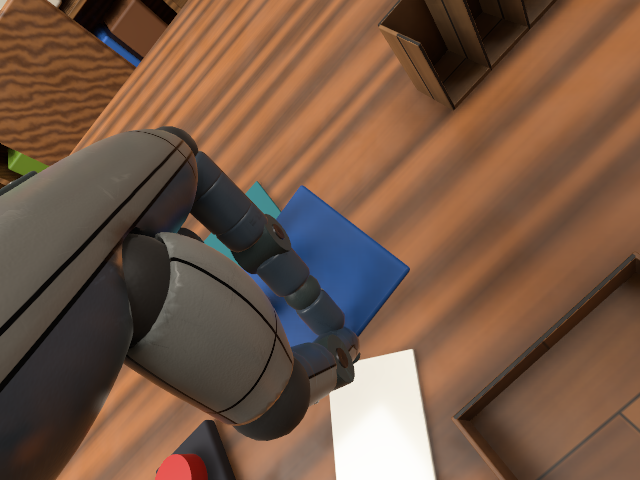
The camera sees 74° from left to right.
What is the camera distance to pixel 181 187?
0.104 m

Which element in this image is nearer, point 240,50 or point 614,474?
point 614,474

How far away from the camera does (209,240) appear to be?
45.5cm

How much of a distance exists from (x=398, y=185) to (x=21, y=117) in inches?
49.11

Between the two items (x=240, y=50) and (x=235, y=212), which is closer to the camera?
(x=235, y=212)

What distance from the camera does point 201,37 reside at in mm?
659

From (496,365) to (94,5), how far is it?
260.3 cm

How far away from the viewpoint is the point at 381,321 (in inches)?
12.15

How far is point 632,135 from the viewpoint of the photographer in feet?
0.847

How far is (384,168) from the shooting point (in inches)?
14.12

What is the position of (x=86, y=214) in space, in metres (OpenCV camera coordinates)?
(-0.041, -0.004, 0.074)

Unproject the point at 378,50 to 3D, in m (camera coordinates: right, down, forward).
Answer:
(0.058, -0.187, 0.416)

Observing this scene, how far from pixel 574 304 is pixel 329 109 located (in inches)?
11.18

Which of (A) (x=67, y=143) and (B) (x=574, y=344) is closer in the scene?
(B) (x=574, y=344)

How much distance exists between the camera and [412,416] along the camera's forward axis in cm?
26.9

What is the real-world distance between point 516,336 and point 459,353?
0.036 m

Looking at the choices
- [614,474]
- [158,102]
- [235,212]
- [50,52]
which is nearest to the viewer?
[235,212]

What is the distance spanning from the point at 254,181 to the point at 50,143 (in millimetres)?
1093

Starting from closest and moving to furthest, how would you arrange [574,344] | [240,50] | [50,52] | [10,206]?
[10,206] < [574,344] < [240,50] < [50,52]

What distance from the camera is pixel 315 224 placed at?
7.94 inches

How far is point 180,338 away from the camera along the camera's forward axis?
0.080 m

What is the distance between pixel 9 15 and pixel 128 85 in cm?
56.0

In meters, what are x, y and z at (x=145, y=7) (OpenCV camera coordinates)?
(-0.827, -1.101, 2.002)
